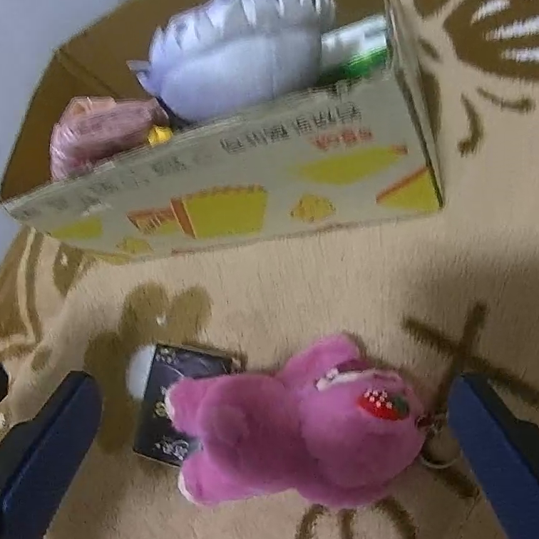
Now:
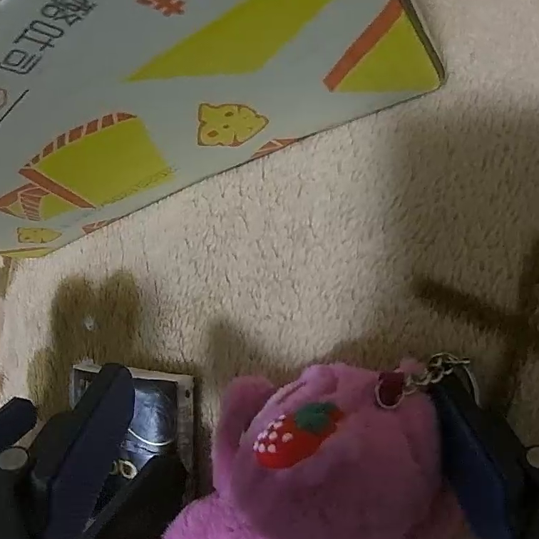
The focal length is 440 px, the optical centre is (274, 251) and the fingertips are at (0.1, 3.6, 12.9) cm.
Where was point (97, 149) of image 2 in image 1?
[230, 202]
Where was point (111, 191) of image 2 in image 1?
[213, 229]
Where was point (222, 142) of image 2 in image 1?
[303, 217]
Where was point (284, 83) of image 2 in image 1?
[354, 194]
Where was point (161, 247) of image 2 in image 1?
[236, 275]
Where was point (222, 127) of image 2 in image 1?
[309, 208]
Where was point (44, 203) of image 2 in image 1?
[164, 224]
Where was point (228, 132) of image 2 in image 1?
[310, 212]
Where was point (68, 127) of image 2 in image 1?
[224, 185]
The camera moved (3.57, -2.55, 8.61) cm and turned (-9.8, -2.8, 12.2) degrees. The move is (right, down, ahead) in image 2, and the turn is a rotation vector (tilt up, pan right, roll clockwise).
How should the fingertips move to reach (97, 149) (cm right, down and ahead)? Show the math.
Match in image 1: (230, 202)
Lens distortion: too large to triangulate
Depth ≈ 12.7 cm
Right of the camera ≈ -5.5 cm
Down from the camera ≈ -3.2 cm
Offset = (right, down, depth) − fingertips = (-5.5, -3.2, 12.7) − (0.1, 3.6, 12.9) = (-5.6, -6.8, -0.2) cm
If I closed now, would that point be between the fingertips? no
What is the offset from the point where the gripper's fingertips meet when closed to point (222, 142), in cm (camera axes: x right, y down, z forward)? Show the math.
Match in image 1: (303, 217)
Lens distortion: small
Without the rotation = (303, 217) rotated by (9.8, 2.8, -12.2) degrees = (309, 132)
Shift in x = 309 − 222 = 87 px
Pixels from centre = 309 − 274 = 35 px
Depth = (focal length × move right − pixels from centre × move ahead) / shift = (440 × 3.57 − 35 × 8.61) / 87 = (1570.8 − 301.35) / 87 = 1269.45 / 87 = 14.6 cm
Right of the camera = (x − centre x) × depth / focal length = (222 − 274) × 14.6 / 440 = -1.7 cm
Down from the camera = (y − centre y) × depth / focal length = (142 − 251) × 14.6 / 440 = -3.6 cm
Offset = (right, down, depth) − fingertips = (-1.7, -3.6, 14.6) − (0.1, 3.6, 12.9) = (-1.8, -7.2, 1.7) cm
If I closed now, would that point be between the fingertips? no
